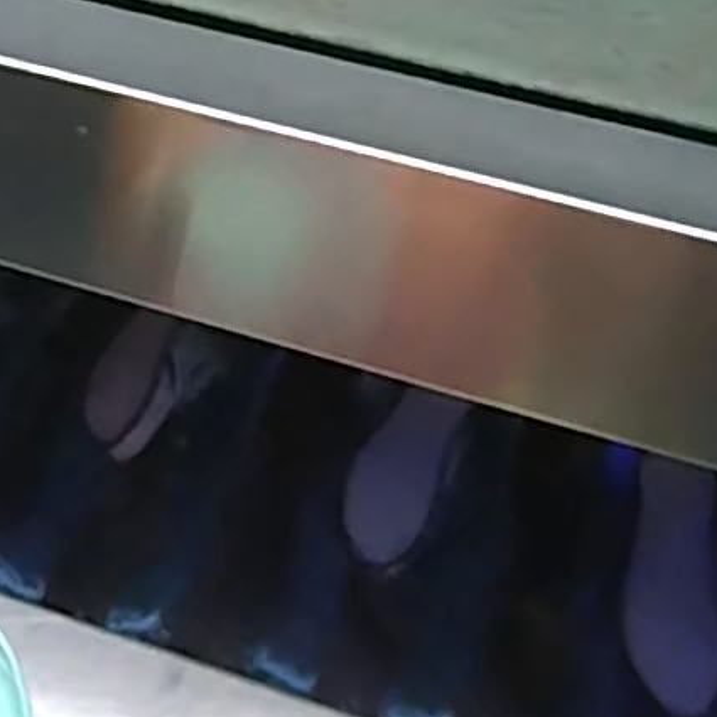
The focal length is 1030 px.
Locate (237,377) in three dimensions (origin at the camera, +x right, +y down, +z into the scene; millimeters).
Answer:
(-93, 13, 778)

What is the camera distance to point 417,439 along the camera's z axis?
0.753 meters

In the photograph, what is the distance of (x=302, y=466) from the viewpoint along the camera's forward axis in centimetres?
75.9

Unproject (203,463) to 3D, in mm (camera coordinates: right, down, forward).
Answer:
(-116, 76, 768)

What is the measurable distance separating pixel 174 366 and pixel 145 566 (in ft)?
0.474

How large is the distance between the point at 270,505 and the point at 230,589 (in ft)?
0.211

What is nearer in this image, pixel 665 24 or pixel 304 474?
pixel 665 24

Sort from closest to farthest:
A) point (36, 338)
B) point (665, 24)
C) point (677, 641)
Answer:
point (665, 24)
point (677, 641)
point (36, 338)

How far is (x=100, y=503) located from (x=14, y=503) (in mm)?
65

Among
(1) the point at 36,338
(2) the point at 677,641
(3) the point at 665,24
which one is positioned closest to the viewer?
(3) the point at 665,24

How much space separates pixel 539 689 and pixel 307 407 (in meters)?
0.244

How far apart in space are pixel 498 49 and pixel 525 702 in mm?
507

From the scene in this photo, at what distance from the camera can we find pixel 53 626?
63.0 centimetres

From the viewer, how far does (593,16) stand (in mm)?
359

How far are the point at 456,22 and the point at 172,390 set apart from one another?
1.532 ft

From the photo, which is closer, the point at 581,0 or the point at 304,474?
the point at 581,0

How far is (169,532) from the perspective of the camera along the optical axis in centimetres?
75.6

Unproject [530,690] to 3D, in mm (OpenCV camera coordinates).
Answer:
(112, 219, 724)

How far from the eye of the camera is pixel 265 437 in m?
0.768

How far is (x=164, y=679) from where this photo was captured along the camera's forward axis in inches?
24.34

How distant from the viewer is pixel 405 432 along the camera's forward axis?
0.755m

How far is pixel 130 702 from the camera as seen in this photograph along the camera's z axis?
1.993 ft
